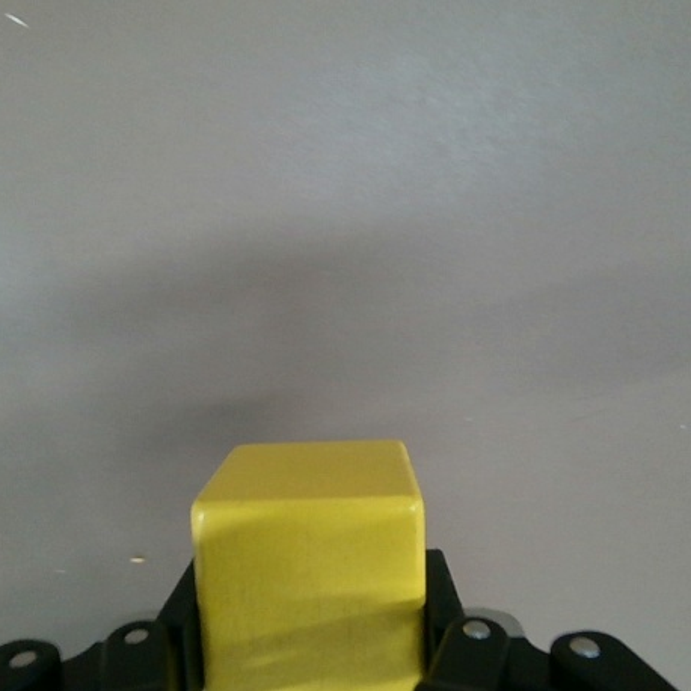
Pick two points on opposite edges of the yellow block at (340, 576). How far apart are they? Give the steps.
Real span ≈ 4.8 cm
Edges: (197, 581), (423, 574)
Span in pixels = √((423 - 197)² + (581 - 574)²) = 226 px
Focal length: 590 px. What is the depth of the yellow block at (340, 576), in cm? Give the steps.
Depth = focal length × real span / span in pixels = 590 × 4.8 / 226 = 12.5 cm
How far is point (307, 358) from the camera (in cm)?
30.0
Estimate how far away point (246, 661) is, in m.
0.12
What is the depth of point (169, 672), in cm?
11.2
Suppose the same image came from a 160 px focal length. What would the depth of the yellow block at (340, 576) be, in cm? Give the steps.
Depth = focal length × real span / span in pixels = 160 × 4.8 / 226 = 3.4 cm
